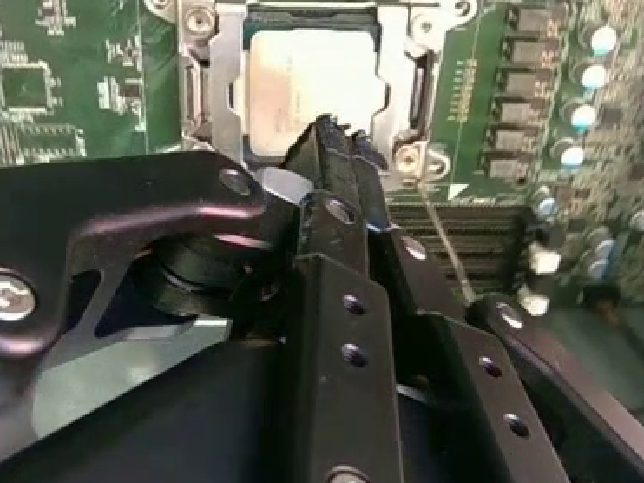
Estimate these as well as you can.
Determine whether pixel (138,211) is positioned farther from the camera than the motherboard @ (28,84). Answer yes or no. No
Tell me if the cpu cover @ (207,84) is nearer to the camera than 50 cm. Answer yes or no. Yes
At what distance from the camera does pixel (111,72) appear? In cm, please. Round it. 22 cm
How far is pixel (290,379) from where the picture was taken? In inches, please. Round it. 3 in
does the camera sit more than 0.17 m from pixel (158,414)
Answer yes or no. No
